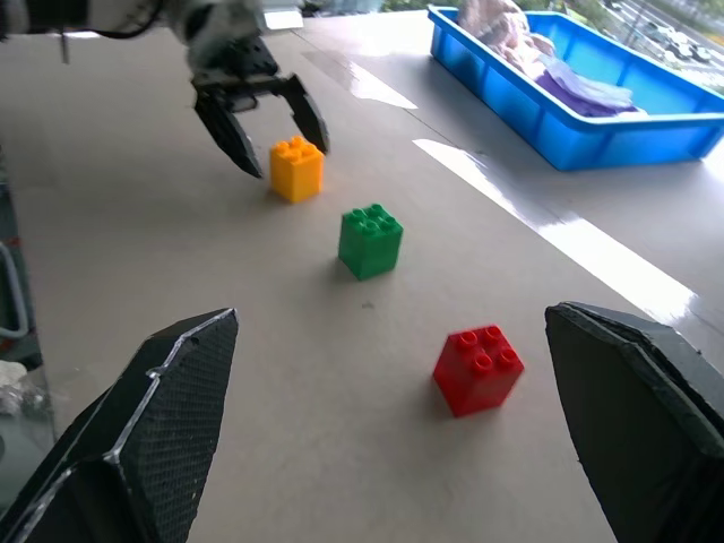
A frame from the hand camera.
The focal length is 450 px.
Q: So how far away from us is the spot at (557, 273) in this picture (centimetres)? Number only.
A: 32.0
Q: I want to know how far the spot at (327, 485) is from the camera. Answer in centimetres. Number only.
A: 20.2
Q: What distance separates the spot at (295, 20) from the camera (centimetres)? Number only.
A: 30.1
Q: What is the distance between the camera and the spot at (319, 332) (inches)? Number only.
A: 10.4
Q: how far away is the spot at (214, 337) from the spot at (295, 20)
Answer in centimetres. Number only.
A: 28.4
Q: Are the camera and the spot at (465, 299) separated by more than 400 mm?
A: No.
